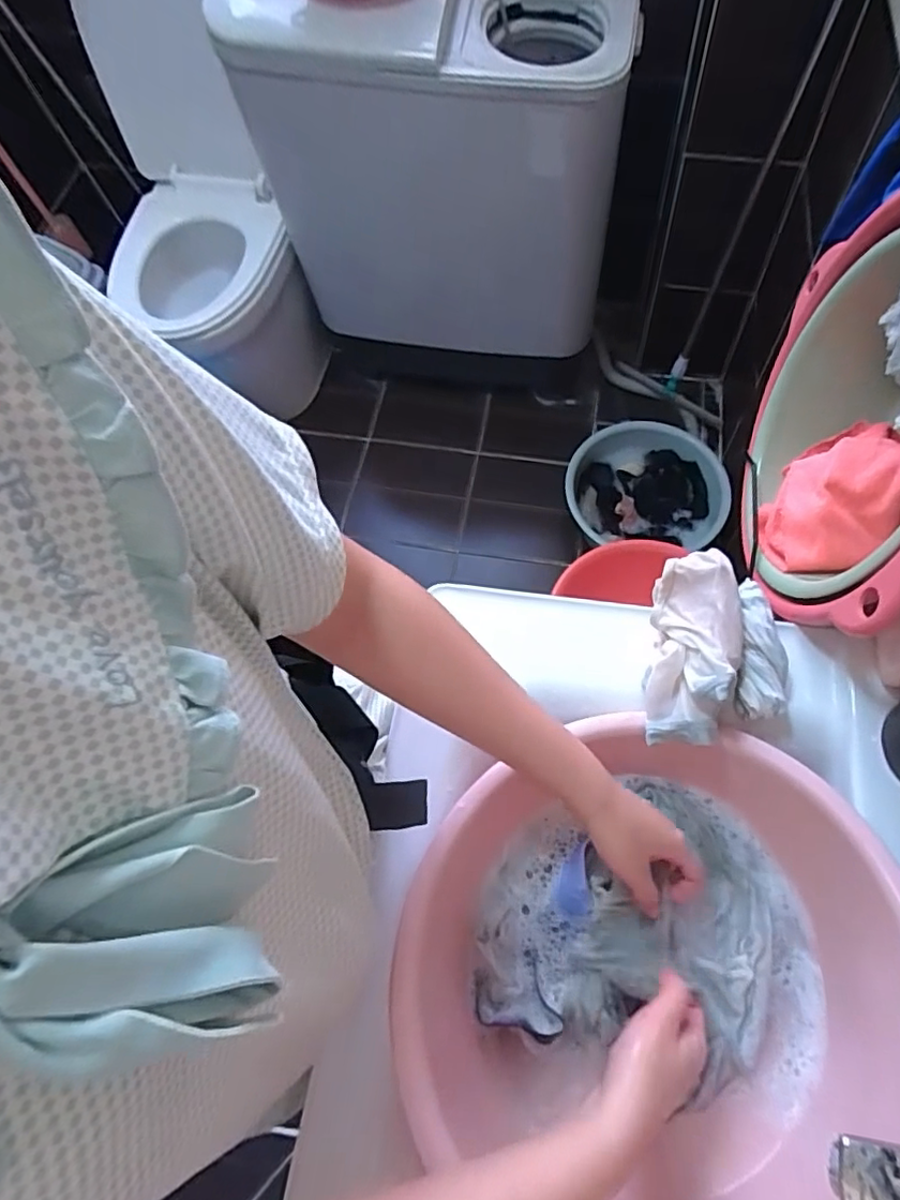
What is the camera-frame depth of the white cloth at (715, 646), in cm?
50.3
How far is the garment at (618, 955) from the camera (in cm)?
48.3
